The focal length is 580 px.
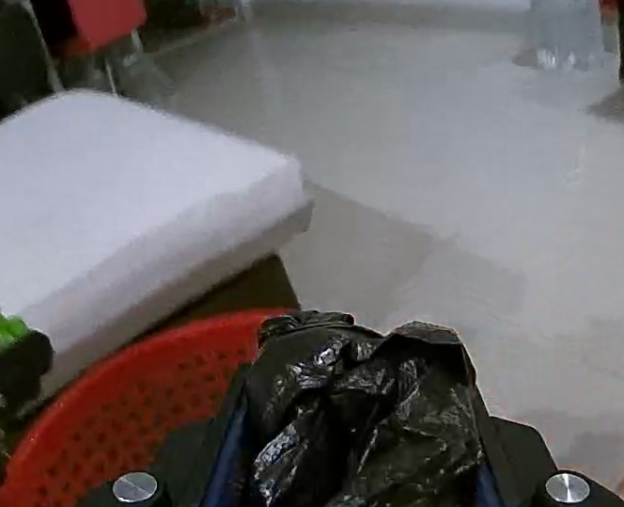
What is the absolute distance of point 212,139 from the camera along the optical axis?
0.621m

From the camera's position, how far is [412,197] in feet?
4.138

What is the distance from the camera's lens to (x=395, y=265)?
1087mm

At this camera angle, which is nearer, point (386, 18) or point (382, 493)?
point (382, 493)

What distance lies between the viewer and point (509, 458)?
0.084 meters

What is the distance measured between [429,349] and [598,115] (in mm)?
1477

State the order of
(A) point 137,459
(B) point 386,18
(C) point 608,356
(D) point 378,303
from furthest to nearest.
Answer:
1. (B) point 386,18
2. (D) point 378,303
3. (C) point 608,356
4. (A) point 137,459

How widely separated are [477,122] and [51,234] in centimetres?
121.8

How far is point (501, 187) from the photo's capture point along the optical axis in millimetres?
1202

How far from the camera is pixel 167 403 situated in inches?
12.74

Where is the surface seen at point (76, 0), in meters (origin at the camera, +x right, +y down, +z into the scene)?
(-0.928, -0.968, 1.969)

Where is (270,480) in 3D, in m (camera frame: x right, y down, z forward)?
(-0.007, 0.038, 0.092)

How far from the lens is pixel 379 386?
102mm

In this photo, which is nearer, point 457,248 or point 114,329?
point 114,329

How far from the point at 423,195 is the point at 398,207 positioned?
0.065m

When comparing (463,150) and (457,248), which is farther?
(463,150)

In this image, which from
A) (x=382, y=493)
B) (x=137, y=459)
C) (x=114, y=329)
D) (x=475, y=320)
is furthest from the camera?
(x=475, y=320)

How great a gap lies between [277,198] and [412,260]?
576 millimetres

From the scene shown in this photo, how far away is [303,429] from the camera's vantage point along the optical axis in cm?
9.7

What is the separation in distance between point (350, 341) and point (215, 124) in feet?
6.487

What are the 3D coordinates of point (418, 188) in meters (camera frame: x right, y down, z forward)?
(0.239, -0.146, 1.286)

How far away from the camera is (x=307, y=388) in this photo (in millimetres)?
102

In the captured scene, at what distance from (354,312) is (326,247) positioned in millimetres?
230
